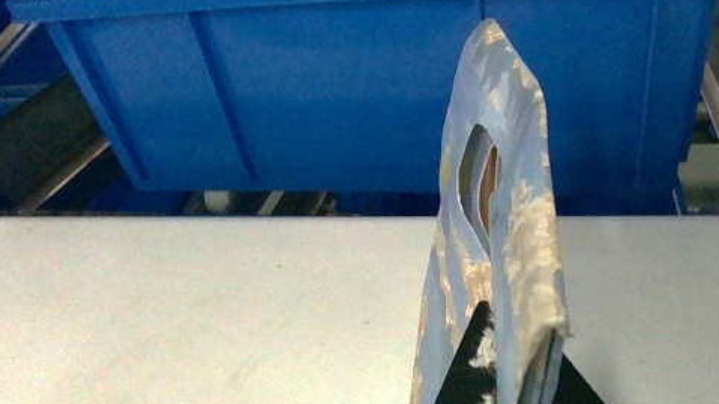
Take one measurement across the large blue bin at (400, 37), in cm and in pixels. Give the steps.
Actual size ≈ 43.9 cm
Edges: (53, 37), (709, 37)
Size in the image = 709 - 53 = 656 px
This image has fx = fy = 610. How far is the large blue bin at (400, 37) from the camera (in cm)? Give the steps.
Depth = focal length · actual size / size in the image = 610 · 43.9 / 656 = 40.8 cm
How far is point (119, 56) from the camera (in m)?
0.42
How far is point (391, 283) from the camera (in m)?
0.35
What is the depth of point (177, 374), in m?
0.33
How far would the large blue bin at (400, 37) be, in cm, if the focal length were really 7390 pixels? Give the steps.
Depth = focal length · actual size / size in the image = 7390 · 43.9 / 656 = 494.5 cm
